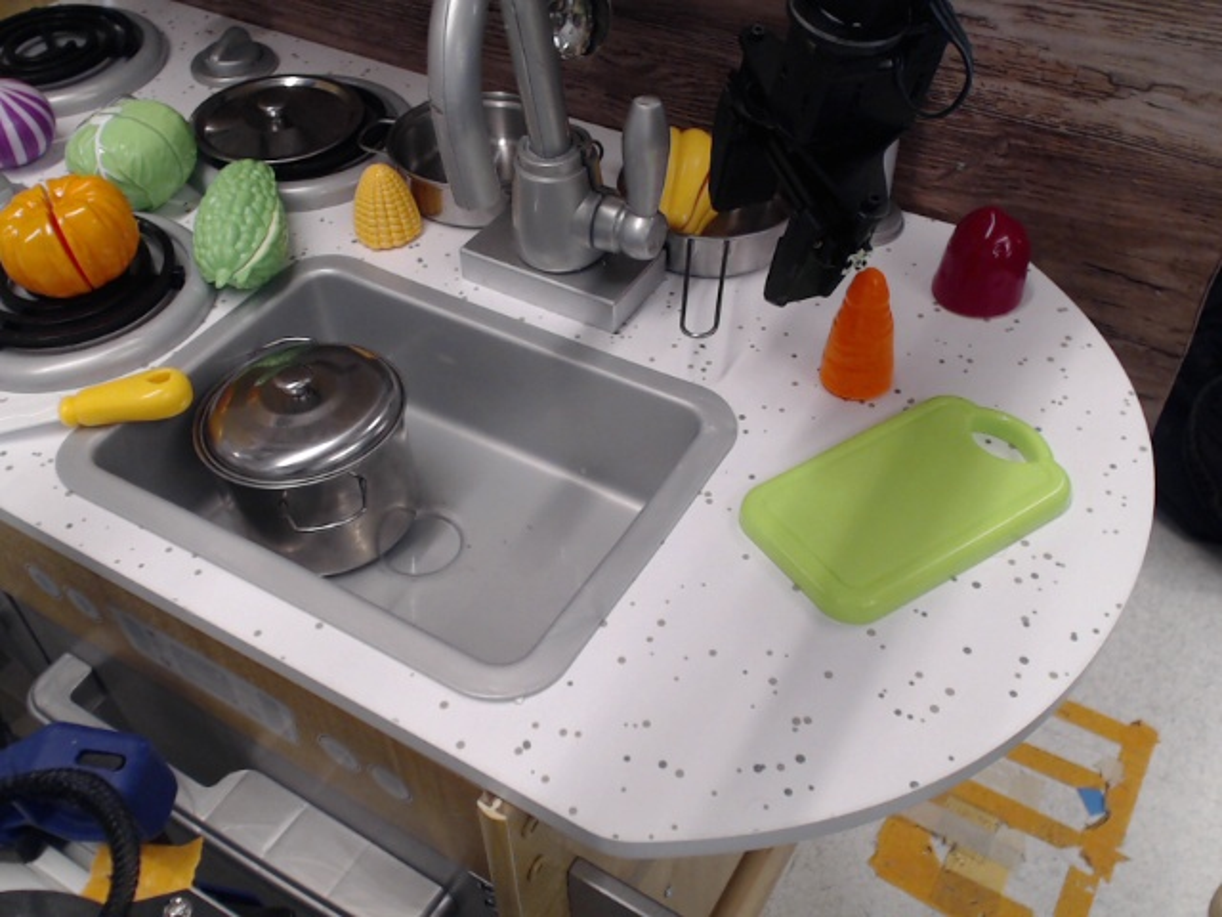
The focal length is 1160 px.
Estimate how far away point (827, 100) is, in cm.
38.6
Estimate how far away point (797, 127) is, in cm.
40.0
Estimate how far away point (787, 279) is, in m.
0.42
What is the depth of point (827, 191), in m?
0.42
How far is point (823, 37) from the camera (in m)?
0.36
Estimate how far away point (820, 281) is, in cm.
44.2
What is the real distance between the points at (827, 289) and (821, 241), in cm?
4.0
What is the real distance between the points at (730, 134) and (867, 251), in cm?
7.8
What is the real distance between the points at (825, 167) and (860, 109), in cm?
2.3
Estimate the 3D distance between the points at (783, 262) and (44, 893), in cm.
30.2
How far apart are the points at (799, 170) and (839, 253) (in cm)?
3.9
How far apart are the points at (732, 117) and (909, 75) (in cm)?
7.1
